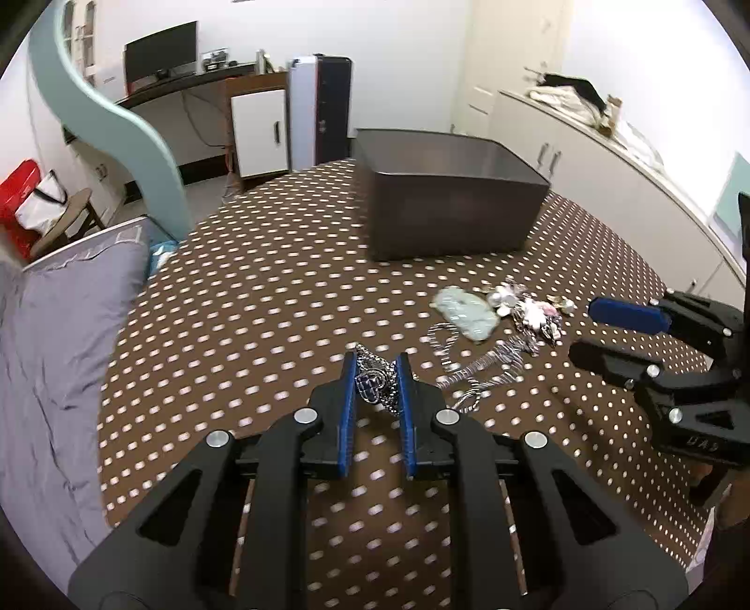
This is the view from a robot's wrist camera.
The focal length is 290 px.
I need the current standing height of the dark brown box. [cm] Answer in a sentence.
I'd say 6.6 cm.

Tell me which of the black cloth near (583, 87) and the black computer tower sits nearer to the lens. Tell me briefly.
Going with the black cloth.

